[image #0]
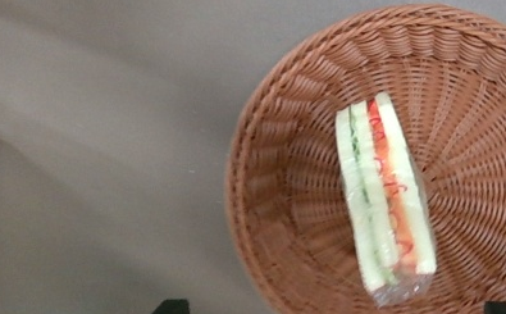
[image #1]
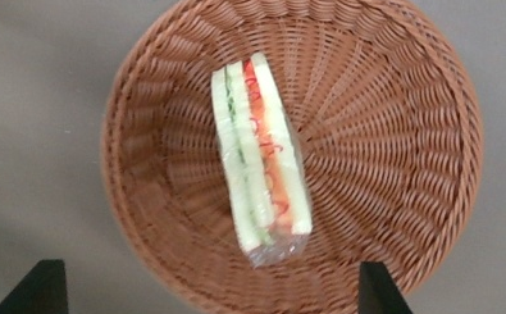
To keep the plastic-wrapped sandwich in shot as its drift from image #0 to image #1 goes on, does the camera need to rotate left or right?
Left
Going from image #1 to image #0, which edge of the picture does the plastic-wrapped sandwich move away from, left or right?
Left
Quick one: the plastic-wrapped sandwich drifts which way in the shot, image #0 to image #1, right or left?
Left
